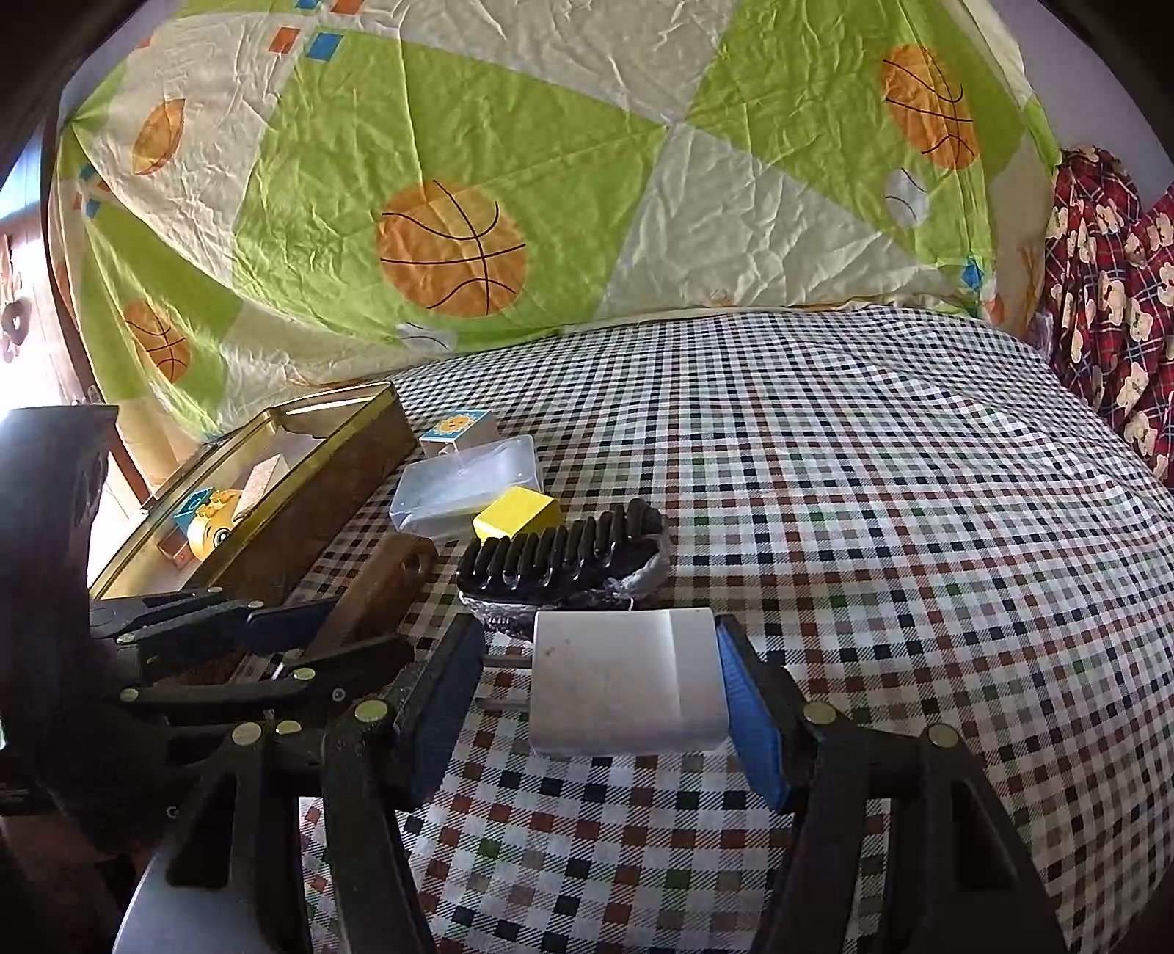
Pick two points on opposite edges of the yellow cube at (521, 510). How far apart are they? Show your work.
True span ~ 3.6 cm
Edge pixels: (475, 518), (559, 504)
Apparent span = sqrt((559 - 475)**2 + (518 - 504)**2) = 85 px
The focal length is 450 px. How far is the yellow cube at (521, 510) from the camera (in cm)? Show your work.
Distance from the camera = focal length * true span / apparent span = 450 * 3.6 / 85 = 19.1 cm
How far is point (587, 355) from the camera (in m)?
0.395
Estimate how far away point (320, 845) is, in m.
0.100
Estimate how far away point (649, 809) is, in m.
0.107
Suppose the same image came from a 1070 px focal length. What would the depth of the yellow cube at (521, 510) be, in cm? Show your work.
Distance from the camera = focal length * true span / apparent span = 1070 * 3.6 / 85 = 45.3 cm
